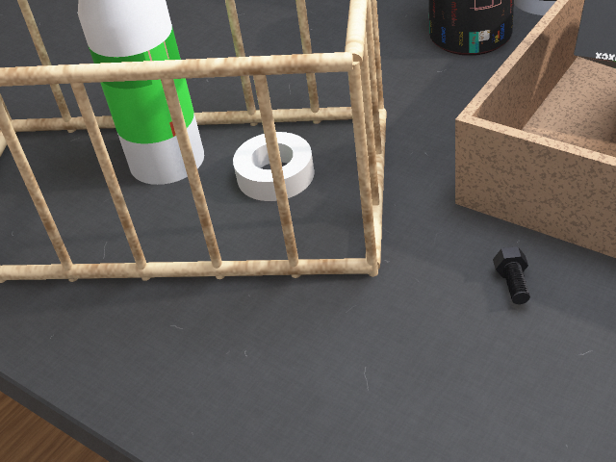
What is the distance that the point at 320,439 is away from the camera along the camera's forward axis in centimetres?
49.1

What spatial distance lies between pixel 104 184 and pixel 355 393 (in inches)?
11.28

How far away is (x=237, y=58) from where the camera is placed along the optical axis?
1.550ft

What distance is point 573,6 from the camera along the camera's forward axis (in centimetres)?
67.5

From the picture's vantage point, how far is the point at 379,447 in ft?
1.584

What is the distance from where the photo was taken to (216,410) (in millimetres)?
514

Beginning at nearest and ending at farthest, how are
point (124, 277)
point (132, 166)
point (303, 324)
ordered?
point (303, 324) → point (124, 277) → point (132, 166)

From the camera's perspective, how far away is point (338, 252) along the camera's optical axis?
598 millimetres

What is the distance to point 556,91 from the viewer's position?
697mm

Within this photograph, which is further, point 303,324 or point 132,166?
point 132,166

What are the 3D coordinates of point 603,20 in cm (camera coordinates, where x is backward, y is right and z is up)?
(-53.9, 18.6, 13.3)

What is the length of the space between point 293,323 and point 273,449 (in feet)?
0.303

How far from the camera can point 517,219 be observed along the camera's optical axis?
594mm

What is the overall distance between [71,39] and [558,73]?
465 millimetres

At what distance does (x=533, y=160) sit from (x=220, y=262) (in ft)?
0.711

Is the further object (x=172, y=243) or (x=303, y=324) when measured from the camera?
(x=172, y=243)

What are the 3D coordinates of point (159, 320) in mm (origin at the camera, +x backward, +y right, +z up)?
(-572, -98, -58)

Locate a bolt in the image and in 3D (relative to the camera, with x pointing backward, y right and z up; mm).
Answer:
(513, 272), at (-545, 131, -27)
